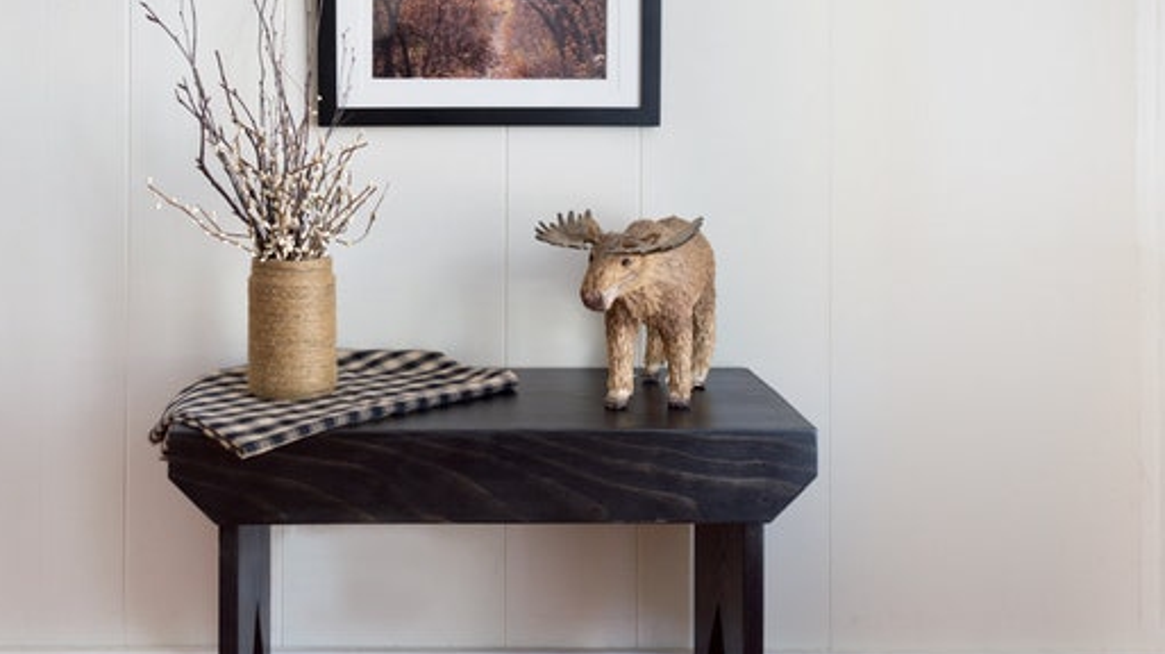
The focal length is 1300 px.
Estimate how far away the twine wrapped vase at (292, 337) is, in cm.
205.5
